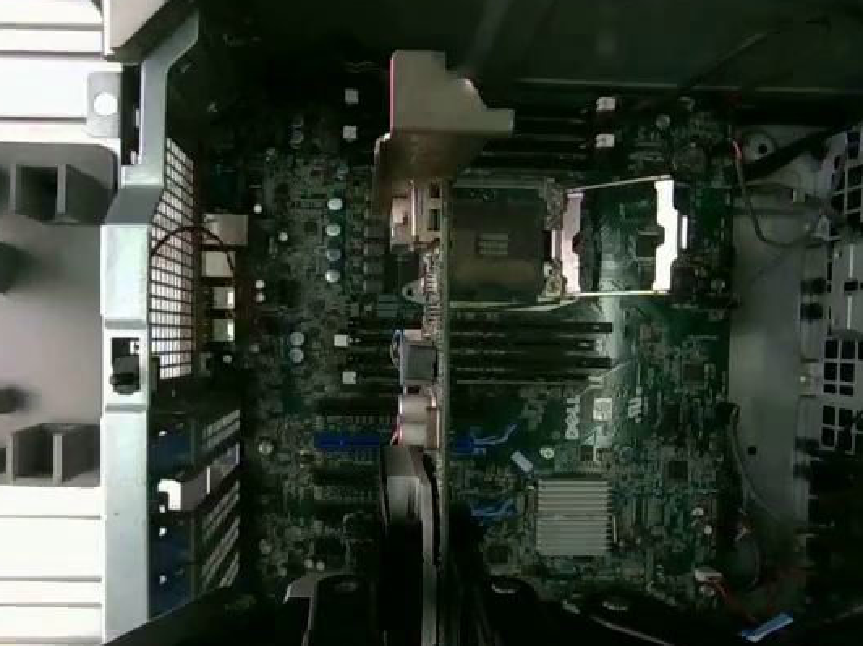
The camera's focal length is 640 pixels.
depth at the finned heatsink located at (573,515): 37.0 cm.
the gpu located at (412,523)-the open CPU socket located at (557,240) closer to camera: The gpu.
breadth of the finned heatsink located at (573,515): 4.2 cm.
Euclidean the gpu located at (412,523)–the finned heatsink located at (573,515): 26.0 cm.
